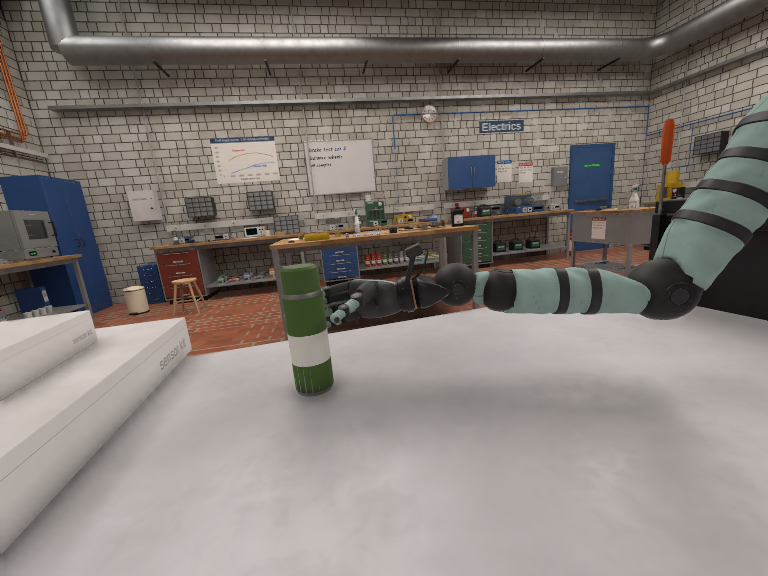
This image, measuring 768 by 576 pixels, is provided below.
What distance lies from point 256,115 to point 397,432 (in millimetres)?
6099

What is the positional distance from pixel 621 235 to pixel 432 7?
483.2cm

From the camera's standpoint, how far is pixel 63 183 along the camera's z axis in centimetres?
461.7

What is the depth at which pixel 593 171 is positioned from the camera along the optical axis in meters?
6.586

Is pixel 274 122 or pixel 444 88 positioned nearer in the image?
pixel 274 122

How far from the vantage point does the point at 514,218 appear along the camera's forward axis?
5.775 meters

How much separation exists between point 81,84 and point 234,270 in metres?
3.387

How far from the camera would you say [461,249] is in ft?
18.707

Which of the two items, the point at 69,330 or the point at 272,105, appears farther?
the point at 272,105

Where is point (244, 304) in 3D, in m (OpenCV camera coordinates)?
(-1.986, 0.235, 4.657)

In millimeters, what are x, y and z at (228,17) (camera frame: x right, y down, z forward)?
(-2373, -4127, 4992)

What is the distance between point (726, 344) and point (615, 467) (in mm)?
468

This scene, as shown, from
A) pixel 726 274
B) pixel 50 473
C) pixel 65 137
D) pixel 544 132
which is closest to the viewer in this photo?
pixel 50 473

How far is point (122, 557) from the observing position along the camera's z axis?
299 mm

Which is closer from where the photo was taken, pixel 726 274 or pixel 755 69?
pixel 726 274

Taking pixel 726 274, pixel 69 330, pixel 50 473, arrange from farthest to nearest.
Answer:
pixel 726 274 → pixel 69 330 → pixel 50 473

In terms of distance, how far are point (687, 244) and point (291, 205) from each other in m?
5.767

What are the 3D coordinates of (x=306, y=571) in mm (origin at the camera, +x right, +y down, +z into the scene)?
(-65, 237, 273)

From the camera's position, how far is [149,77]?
495.8cm

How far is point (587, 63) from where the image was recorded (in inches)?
242.26

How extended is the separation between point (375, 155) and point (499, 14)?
3251 millimetres

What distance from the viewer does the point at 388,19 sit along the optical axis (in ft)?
17.705

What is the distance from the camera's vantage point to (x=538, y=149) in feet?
20.703
